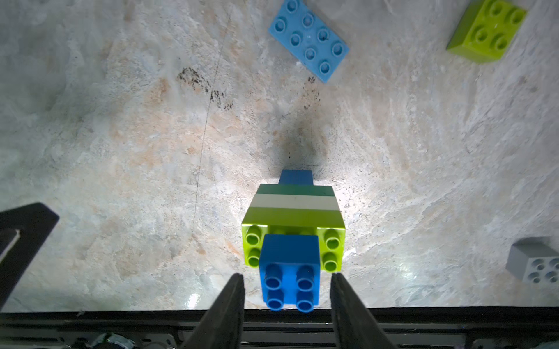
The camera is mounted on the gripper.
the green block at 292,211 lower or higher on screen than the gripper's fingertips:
higher
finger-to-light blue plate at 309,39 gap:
17 cm
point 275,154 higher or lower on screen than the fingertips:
higher
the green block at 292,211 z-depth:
13 cm
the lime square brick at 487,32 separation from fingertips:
22 cm
